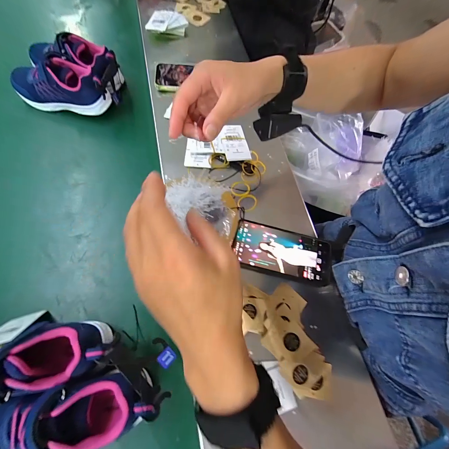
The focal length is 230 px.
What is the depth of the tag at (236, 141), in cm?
42.3
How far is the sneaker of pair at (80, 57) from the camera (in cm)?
48.2
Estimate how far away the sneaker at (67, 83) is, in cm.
45.5
